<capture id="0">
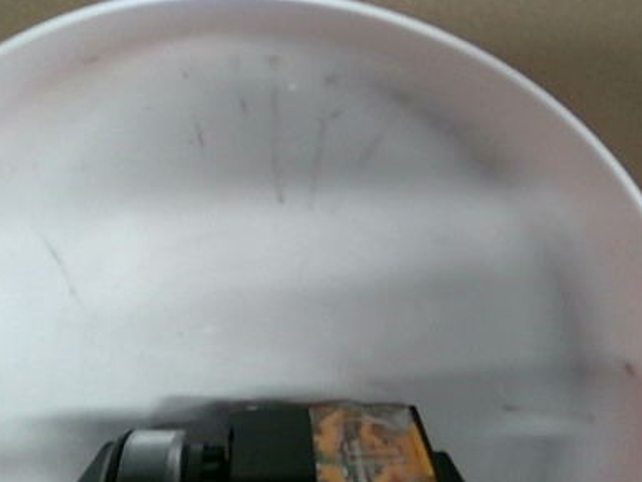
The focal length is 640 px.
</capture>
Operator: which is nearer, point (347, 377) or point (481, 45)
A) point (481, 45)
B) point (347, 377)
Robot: A
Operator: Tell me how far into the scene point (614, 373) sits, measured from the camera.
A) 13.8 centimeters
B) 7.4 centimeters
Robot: A
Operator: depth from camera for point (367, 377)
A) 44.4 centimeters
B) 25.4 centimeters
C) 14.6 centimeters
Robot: C
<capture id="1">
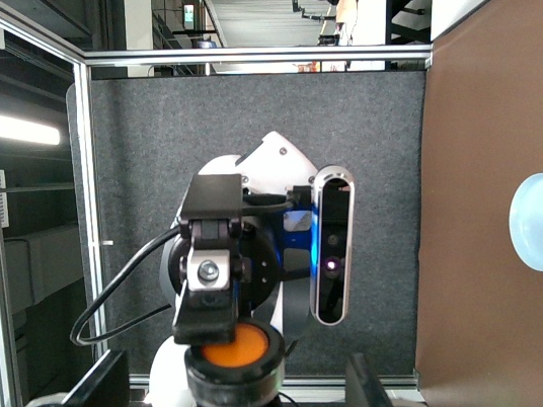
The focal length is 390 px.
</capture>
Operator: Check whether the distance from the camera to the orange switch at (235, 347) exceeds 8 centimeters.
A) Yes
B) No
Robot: A
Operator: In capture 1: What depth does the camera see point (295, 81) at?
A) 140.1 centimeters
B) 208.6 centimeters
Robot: A
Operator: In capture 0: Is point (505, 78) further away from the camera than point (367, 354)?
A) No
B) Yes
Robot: A
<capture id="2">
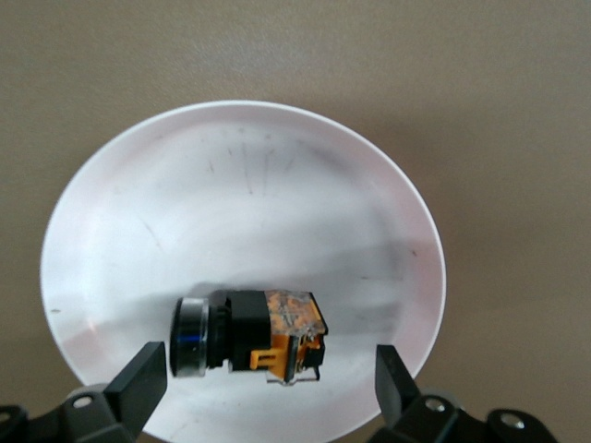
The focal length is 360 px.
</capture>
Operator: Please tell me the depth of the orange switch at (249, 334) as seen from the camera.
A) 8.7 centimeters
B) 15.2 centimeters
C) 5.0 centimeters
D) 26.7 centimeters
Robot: B
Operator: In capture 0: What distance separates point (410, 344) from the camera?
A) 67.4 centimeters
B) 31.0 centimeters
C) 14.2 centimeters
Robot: C
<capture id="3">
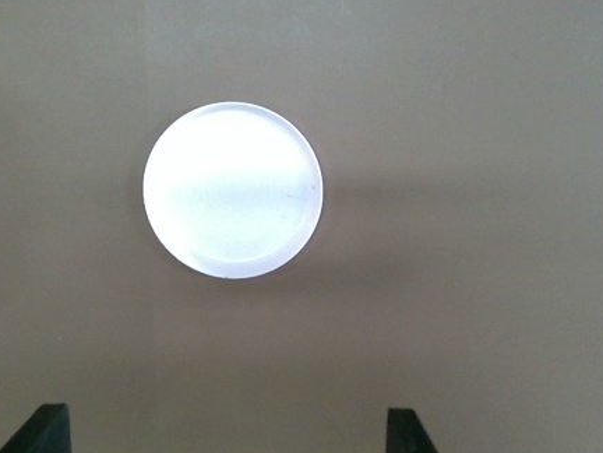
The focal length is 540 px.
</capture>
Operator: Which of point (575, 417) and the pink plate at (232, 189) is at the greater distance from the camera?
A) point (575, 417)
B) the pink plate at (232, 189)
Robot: A
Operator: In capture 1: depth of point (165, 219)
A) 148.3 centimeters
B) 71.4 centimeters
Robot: A
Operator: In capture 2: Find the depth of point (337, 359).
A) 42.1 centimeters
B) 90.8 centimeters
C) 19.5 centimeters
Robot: C
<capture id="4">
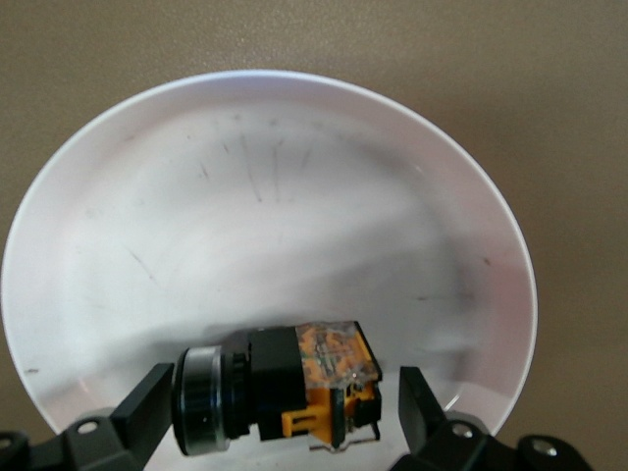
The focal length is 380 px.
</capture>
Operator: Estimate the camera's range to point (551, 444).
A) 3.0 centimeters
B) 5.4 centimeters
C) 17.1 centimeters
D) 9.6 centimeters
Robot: D
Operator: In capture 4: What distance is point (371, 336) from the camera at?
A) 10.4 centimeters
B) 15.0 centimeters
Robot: B
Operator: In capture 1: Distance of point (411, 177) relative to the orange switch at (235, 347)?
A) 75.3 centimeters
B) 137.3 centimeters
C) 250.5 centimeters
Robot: B
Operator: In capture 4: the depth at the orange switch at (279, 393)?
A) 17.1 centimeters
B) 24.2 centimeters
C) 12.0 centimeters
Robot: C
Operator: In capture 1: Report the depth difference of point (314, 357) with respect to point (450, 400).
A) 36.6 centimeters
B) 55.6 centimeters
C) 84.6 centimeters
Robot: A
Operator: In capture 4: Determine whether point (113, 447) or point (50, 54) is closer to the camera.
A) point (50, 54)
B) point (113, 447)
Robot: B
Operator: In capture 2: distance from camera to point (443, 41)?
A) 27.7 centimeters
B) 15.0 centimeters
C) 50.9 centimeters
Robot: B
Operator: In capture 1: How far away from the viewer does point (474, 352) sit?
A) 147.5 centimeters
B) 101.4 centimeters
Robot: B
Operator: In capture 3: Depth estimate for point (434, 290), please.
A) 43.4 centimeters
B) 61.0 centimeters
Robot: B
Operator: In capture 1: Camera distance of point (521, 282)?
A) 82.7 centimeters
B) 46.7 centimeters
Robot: A
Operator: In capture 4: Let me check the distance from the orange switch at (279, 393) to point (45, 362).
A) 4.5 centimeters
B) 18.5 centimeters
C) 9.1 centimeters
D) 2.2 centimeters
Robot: C
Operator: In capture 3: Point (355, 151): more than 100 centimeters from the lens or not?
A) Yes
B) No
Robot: B
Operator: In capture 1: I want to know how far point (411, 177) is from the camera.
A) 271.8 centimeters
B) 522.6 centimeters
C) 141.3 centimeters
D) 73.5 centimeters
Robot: C
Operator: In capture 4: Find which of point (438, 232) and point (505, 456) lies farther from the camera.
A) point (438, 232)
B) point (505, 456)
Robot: A
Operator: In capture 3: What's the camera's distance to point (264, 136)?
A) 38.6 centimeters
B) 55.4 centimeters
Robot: B
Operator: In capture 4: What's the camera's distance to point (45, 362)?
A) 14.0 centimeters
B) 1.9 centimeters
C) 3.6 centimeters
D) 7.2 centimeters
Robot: A
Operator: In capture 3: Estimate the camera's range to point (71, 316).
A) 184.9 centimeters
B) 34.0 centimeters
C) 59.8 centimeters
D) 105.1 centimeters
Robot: C
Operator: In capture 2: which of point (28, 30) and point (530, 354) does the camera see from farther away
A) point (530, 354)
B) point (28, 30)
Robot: A
